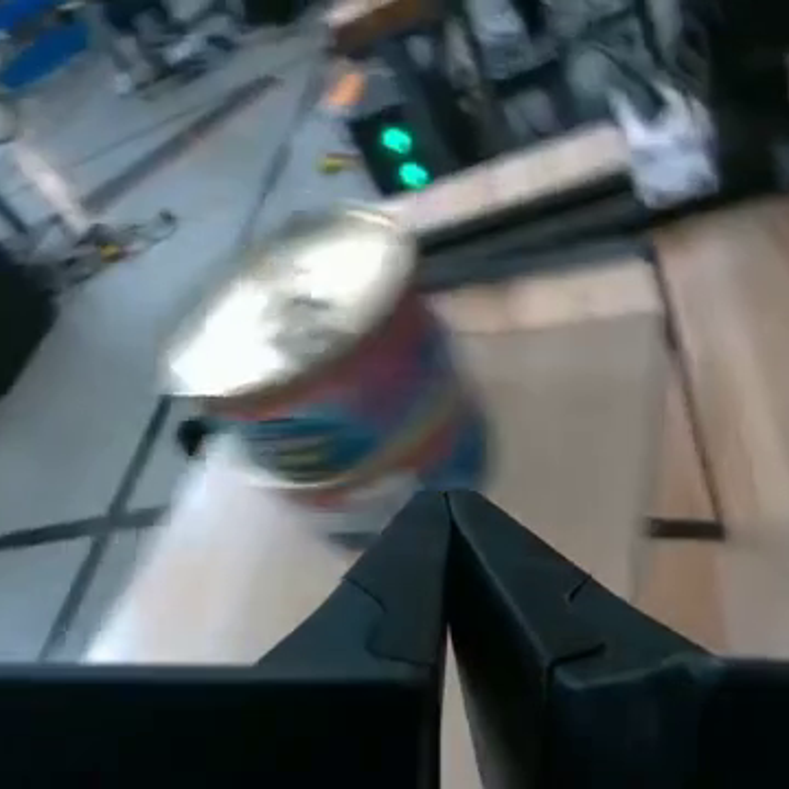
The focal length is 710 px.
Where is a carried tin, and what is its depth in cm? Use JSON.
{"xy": [310, 358], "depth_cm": 19.1}
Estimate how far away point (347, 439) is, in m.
0.208
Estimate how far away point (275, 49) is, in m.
5.039
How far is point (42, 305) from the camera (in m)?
3.352
